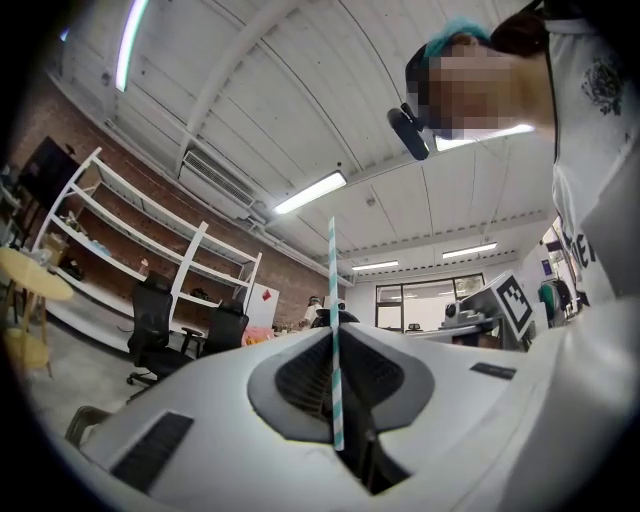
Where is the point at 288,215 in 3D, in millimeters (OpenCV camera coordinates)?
(-666, -639, 2451)

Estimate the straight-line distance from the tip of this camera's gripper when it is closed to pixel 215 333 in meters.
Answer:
1.932

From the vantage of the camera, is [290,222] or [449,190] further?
[290,222]

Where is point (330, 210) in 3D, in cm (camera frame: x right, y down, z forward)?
(3.9, -69.9, 239.9)

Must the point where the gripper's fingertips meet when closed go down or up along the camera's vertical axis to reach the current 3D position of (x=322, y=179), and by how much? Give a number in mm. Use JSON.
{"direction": "up", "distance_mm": 837}

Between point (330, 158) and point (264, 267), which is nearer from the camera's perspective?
point (330, 158)

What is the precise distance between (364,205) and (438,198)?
109.7cm

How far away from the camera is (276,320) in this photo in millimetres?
2693

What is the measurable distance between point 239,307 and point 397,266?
3.861 m

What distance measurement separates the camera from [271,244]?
2859 millimetres

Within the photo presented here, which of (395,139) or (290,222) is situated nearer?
(395,139)

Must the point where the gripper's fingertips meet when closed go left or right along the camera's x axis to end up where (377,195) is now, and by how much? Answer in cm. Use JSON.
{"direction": "right", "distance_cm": 68.3}

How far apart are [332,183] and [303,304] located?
2732 mm

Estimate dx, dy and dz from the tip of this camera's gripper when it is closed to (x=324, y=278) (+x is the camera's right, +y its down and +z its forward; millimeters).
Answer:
(-108, 654, 4076)

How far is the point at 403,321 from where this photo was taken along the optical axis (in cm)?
378.3

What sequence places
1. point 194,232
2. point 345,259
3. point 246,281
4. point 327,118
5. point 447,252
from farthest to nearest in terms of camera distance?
point 345,259 → point 447,252 → point 246,281 → point 194,232 → point 327,118

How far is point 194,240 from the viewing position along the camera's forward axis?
147.6 cm

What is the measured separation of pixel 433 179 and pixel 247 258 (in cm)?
275.0

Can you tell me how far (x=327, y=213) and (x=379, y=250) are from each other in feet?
4.681

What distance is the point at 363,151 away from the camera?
1448 mm

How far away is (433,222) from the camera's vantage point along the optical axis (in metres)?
2.256

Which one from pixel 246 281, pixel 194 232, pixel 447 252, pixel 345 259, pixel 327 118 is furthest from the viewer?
pixel 345 259

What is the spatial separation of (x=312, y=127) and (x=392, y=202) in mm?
1455

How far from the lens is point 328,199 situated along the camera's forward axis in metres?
2.149

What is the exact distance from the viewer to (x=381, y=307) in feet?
13.976

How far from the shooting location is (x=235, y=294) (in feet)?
6.918

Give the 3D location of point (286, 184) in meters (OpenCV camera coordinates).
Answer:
(-0.592, -0.983, 1.999)
